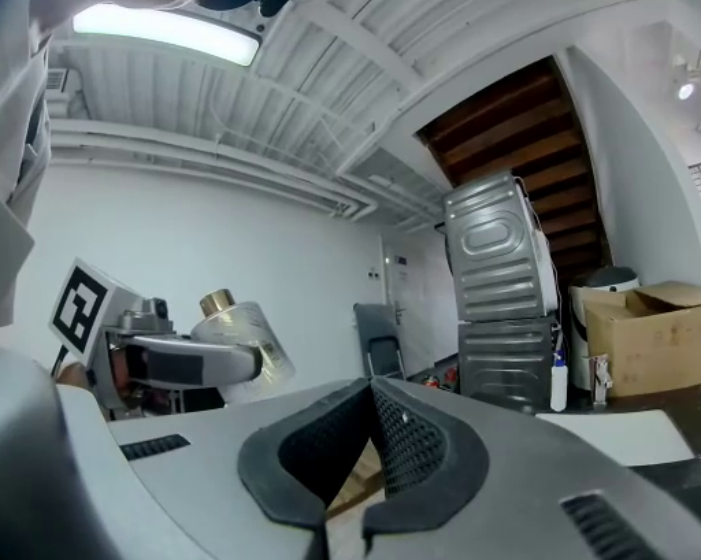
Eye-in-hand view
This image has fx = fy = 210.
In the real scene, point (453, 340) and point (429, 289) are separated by 1.12 meters, point to point.
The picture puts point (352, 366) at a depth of 2.15 meters.
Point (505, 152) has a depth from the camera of 1.31 meters.
